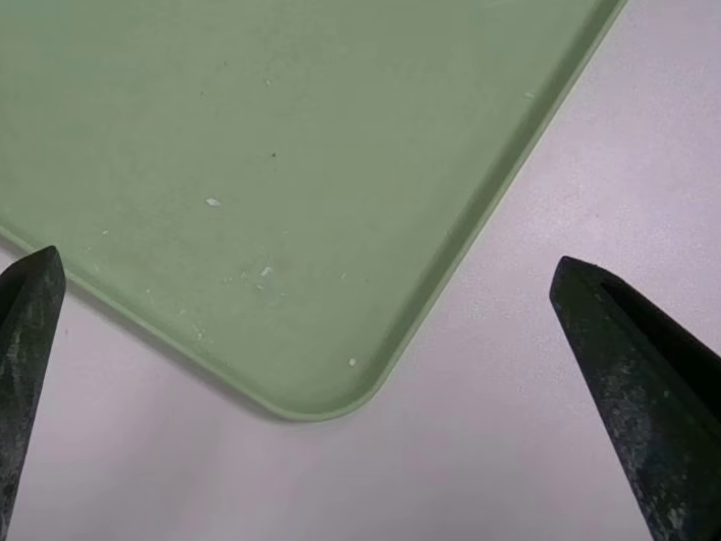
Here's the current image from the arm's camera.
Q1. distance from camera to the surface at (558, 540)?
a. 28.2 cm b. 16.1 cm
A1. a

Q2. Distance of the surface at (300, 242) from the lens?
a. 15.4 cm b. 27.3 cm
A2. b

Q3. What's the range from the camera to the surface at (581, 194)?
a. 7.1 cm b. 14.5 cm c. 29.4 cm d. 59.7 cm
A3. c

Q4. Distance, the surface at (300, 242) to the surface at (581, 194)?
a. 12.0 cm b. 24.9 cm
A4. a

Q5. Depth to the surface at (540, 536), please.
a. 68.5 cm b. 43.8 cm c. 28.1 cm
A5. c

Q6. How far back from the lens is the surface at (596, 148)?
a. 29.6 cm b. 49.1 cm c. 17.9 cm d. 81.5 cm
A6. a

